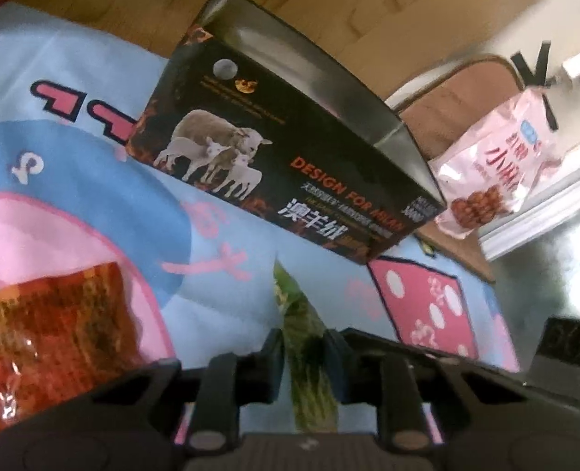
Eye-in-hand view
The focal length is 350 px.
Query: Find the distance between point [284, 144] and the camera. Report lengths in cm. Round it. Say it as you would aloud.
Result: eighteen centimetres
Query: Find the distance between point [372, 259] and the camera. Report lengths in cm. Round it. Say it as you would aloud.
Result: twenty-seven centimetres
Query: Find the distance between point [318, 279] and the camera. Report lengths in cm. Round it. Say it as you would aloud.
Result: twenty-three centimetres
